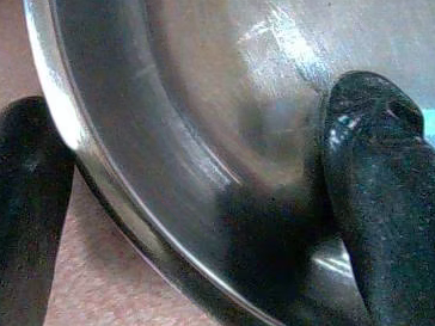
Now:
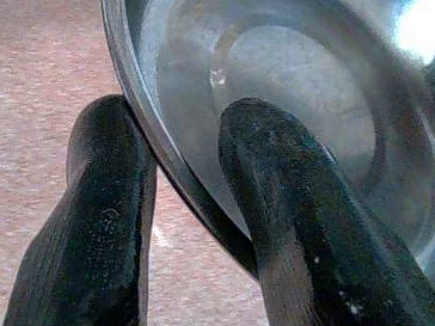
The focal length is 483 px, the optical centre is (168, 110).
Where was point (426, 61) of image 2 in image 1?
out of view
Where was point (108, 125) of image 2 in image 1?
on the gripper
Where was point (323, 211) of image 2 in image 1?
on the gripper
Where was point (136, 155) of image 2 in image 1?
on the gripper
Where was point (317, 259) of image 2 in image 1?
on the gripper
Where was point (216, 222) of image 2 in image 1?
on the gripper
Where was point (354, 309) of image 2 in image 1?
on the gripper
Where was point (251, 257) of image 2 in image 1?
on the gripper
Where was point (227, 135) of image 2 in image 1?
on the gripper
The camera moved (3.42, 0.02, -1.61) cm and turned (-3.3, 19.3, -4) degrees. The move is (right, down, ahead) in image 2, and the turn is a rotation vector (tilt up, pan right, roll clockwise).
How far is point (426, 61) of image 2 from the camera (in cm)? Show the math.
In image 1: out of view, so can't triangulate
Estimated depth: about 18.6 cm
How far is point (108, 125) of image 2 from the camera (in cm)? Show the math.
In image 1: it moves with the camera, so can't triangulate
Estimated depth: about 8.5 cm
